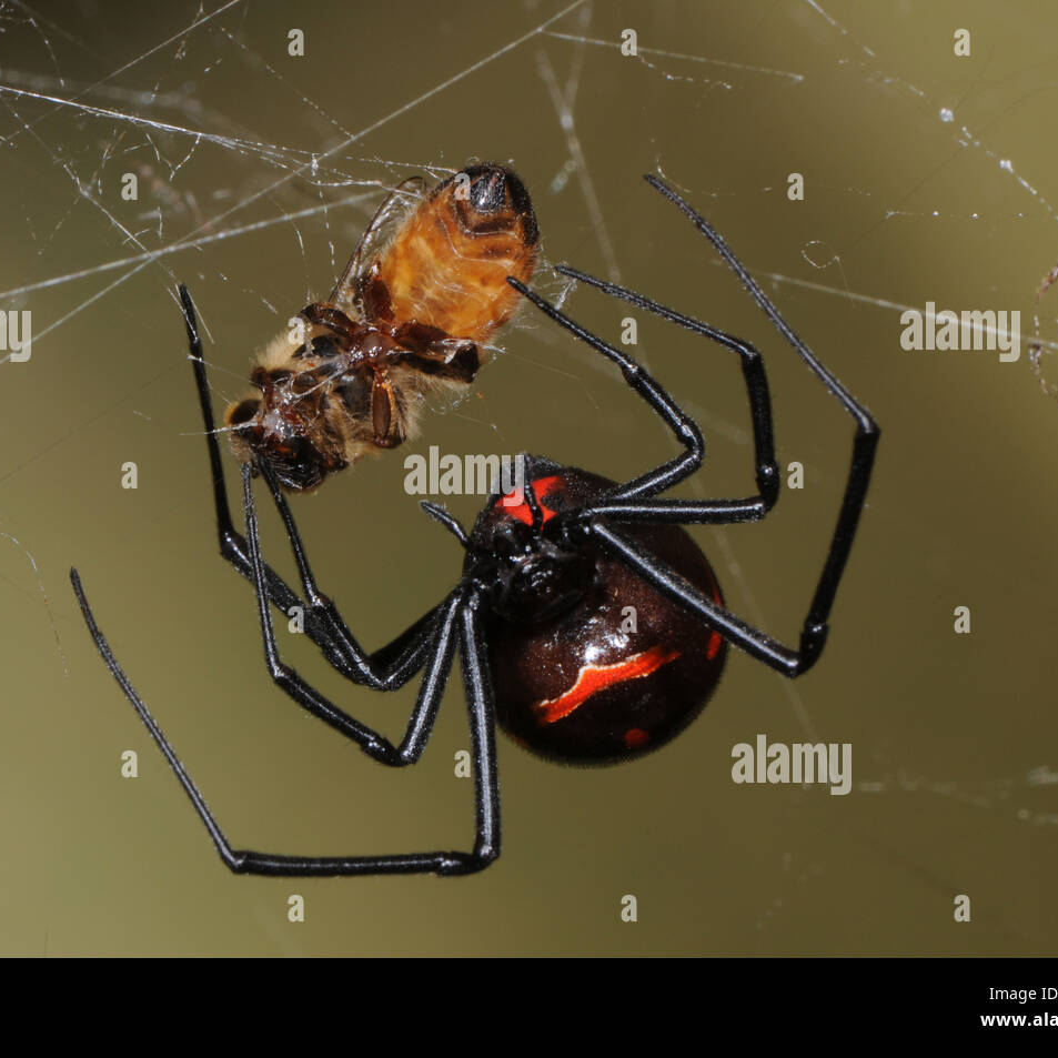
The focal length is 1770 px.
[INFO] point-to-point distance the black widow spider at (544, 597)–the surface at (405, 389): 0.9cm
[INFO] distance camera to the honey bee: 5.8cm
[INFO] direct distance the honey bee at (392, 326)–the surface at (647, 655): 1.4cm
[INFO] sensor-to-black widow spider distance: 6.2cm
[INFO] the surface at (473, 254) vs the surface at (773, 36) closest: the surface at (473, 254)
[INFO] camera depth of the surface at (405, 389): 5.9cm
